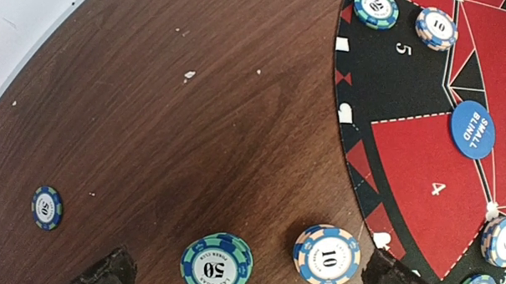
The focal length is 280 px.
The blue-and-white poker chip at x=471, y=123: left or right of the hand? right
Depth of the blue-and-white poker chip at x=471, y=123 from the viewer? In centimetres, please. about 17.7 cm
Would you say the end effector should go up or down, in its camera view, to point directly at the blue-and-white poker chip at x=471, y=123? up
